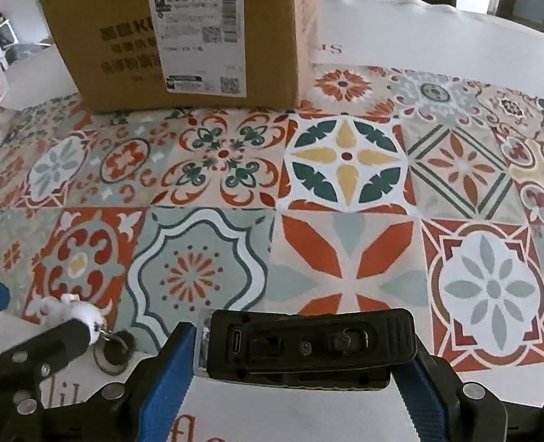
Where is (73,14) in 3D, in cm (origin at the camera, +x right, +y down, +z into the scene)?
(-17.3, -18.0, 19.7)

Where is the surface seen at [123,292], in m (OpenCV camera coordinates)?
(-0.094, 0.044, 0.186)

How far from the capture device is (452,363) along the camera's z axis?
0.139 metres

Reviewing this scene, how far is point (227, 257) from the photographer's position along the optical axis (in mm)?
191

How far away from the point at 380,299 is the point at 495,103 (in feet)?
0.826

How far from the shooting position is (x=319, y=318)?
0.322 feet

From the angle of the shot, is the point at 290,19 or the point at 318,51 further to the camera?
the point at 318,51

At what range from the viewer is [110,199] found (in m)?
0.231

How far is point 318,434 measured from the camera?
0.130m

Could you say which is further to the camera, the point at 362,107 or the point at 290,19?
the point at 362,107

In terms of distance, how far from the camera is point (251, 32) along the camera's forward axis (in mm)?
203

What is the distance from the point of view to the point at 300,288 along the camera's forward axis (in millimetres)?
175

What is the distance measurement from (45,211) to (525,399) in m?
0.380

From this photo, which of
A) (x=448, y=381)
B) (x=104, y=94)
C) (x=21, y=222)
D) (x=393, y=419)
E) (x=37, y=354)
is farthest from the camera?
(x=104, y=94)

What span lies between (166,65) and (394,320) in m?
0.253

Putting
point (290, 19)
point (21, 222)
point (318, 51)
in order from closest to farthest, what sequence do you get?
point (290, 19) → point (21, 222) → point (318, 51)

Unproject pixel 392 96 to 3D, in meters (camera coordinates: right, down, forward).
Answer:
(0.108, -0.116, 0.266)

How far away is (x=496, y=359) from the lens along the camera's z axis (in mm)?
135

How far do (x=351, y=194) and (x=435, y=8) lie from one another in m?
0.478

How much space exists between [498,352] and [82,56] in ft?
1.295

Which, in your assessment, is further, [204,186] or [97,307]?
[204,186]

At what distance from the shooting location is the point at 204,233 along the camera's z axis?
203 millimetres

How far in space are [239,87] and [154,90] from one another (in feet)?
0.269
